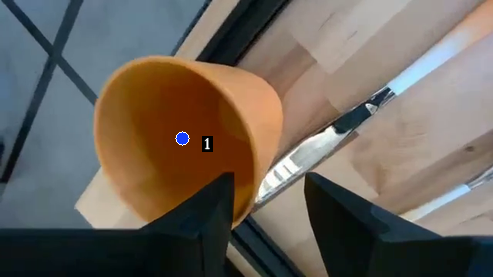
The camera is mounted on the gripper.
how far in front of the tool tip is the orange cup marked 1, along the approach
around 4.7 centimeters

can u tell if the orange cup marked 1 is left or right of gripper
left

